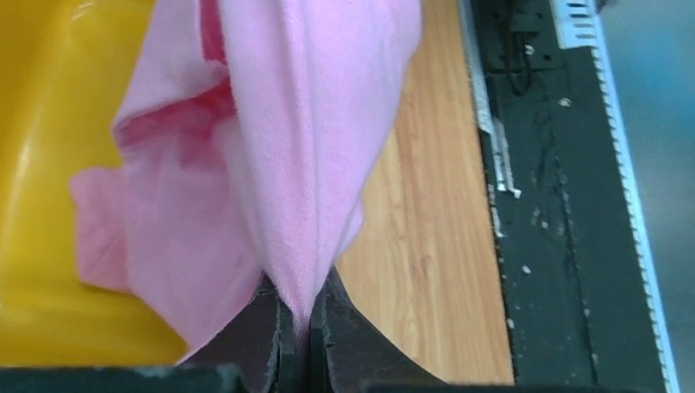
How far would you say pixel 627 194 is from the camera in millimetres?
444

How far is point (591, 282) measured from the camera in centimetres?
41.7

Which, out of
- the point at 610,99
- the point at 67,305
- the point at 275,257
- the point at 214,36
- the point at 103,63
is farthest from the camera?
the point at 610,99

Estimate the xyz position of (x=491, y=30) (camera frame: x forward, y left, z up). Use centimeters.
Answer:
(45.8, -12.2, 14.3)

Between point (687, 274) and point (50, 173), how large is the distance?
50.7 cm

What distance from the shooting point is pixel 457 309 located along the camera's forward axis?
398 millimetres

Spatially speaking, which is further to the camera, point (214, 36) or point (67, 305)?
point (67, 305)

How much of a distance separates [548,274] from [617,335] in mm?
69

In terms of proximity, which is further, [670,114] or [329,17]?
[670,114]

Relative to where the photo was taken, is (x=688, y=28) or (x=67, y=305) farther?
(x=688, y=28)

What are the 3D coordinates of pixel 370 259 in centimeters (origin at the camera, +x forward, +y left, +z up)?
(39.5, -1.6, -4.8)

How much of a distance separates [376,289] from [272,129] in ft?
0.96

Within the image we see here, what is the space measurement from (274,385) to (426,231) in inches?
13.83

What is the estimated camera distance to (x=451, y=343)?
1.282 ft

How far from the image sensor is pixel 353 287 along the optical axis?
0.39 m

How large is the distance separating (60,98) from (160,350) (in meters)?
0.21

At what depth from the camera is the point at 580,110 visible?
0.46 meters

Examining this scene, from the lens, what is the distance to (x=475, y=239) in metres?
0.41

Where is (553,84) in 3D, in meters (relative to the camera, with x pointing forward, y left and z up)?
(0.457, -0.175, 0.096)

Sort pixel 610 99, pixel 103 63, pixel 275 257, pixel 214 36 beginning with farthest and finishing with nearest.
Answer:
1. pixel 610 99
2. pixel 103 63
3. pixel 214 36
4. pixel 275 257

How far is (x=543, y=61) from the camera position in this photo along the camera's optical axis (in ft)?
1.51

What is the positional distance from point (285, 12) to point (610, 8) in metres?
0.47

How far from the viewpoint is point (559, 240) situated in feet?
1.39
